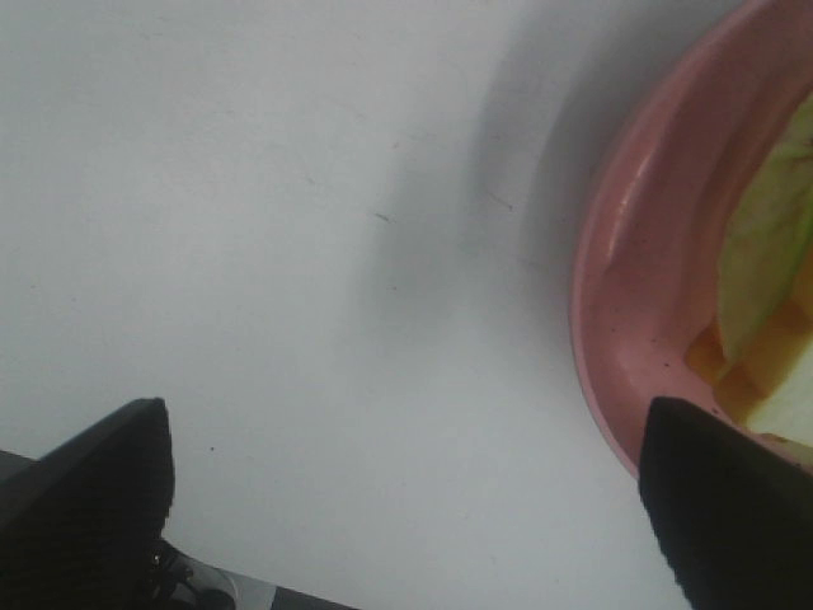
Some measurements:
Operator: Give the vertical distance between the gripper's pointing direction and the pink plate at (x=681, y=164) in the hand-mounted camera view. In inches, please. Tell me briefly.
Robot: 1.3 in up in the tool frame.
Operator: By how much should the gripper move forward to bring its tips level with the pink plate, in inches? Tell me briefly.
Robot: 4.3 in from the fingertips.
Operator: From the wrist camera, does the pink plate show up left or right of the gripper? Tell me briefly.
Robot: My answer: right.
